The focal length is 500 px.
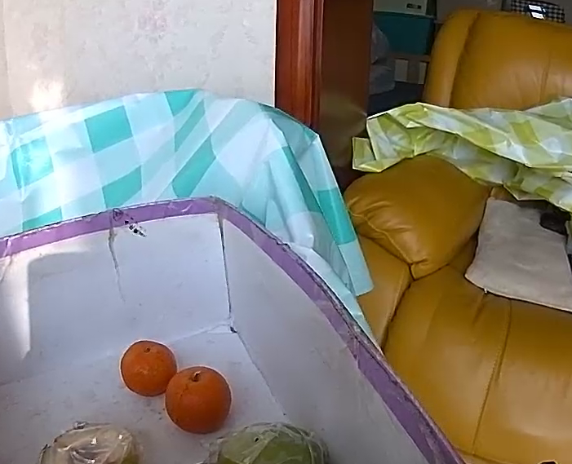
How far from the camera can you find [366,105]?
99.9cm

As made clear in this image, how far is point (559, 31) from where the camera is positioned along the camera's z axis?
3.756 ft

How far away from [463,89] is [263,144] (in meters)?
1.042

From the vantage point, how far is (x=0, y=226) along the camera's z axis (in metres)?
0.582

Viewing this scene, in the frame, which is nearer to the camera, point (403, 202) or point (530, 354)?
point (530, 354)

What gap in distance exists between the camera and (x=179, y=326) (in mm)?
403

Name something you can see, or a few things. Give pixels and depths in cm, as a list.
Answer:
- yellow armchair (569, 320): 77.6 cm
- green checked cloth (569, 156): 90.1 cm

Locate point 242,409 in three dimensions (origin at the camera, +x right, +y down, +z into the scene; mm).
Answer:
(-31, 120, 329)

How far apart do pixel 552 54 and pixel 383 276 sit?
2.609 feet

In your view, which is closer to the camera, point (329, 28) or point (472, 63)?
point (329, 28)

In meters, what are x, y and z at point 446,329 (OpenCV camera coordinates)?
(0.268, 0.158, 0.798)

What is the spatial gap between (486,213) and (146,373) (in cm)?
94.0

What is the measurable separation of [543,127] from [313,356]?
898 millimetres

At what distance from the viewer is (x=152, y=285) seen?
1.269 feet

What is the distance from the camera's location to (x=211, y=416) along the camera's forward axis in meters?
0.303

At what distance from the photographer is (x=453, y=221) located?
37.74 inches

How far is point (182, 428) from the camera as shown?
0.307 metres
